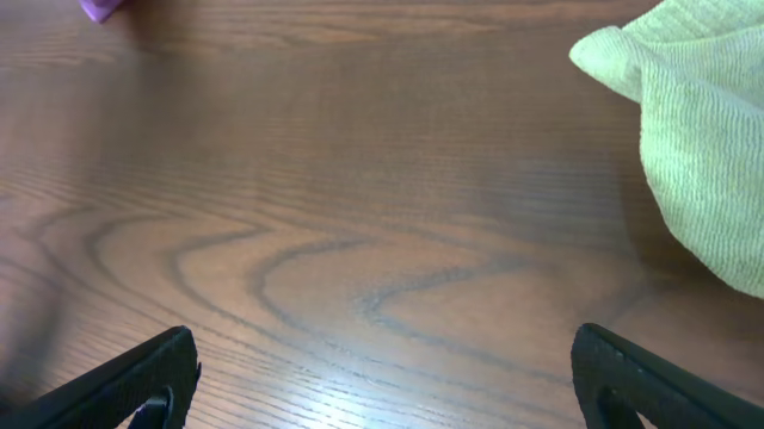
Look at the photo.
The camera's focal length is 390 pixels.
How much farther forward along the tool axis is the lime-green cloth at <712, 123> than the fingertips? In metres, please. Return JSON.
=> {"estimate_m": 0.11}
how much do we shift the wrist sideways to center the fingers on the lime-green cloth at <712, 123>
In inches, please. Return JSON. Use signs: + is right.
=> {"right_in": 6}
